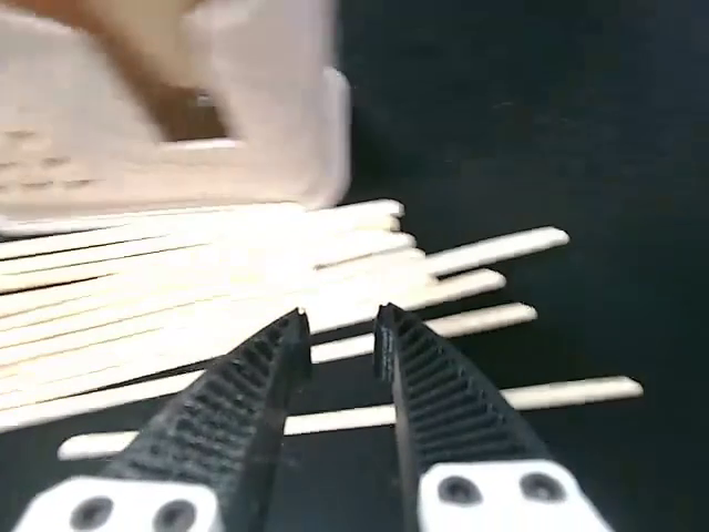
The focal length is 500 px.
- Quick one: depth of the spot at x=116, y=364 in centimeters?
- roughly 18.4 cm
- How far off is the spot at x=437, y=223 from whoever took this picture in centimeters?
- roughly 19.2 cm
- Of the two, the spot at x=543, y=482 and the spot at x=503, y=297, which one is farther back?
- the spot at x=503, y=297
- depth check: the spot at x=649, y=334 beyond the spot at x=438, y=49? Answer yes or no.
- no
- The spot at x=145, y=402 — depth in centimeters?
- roughly 18.1 cm
